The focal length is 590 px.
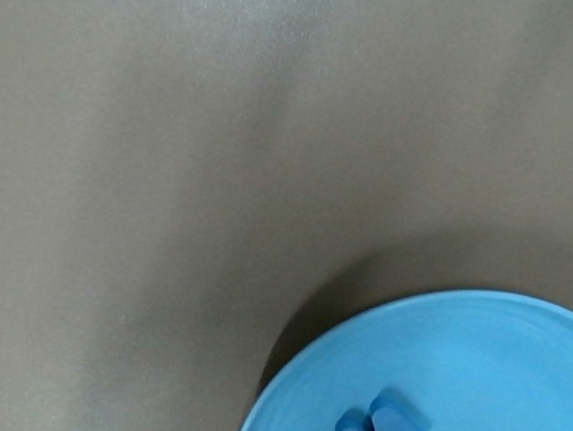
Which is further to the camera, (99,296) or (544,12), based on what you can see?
(99,296)

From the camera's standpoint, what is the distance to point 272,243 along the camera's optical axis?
24.8 centimetres

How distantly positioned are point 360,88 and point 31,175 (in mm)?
136

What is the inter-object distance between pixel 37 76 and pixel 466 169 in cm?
17.3

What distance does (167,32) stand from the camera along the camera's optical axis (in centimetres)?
22.7

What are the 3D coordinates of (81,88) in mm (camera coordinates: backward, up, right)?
(-231, 48, -79)

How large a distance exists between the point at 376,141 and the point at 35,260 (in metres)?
0.150

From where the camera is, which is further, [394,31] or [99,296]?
[99,296]

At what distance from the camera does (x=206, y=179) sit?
24.1 cm

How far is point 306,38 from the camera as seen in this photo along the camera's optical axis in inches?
9.03

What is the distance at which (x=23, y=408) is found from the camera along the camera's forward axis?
262mm

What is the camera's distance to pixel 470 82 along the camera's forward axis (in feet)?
0.772

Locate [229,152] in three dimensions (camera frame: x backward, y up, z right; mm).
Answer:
(-239, 25, -23)

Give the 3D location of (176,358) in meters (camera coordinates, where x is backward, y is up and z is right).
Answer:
(-0.259, -0.064, -0.049)

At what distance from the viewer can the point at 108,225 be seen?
24.4 centimetres

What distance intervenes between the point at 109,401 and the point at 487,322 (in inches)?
6.83

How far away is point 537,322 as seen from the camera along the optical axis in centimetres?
24.8

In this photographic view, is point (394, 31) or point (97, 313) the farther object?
point (97, 313)

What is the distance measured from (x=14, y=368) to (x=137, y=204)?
3.77 inches

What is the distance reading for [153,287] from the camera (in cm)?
25.1

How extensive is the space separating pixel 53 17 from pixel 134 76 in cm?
3.5
